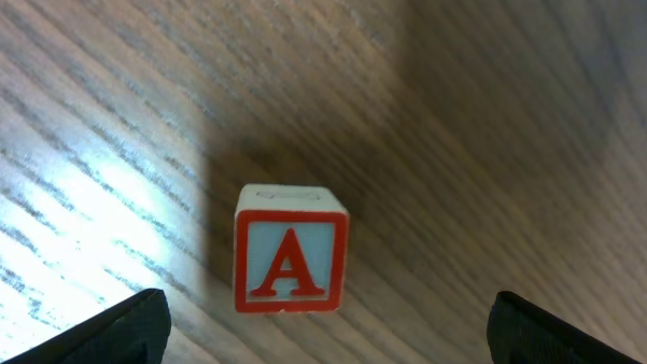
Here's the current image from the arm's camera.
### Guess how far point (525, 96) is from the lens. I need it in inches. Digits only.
5.2

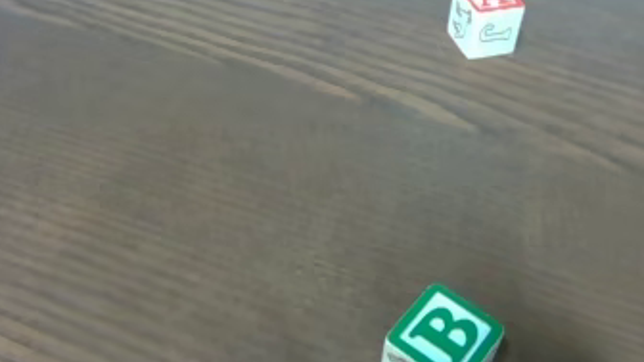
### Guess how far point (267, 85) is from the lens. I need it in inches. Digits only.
12.9

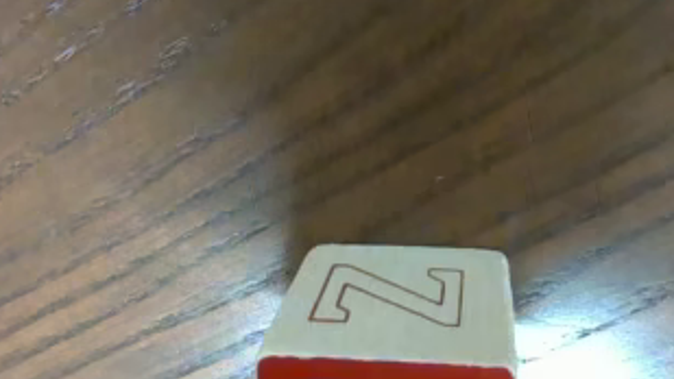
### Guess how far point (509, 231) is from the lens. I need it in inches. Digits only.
4.0

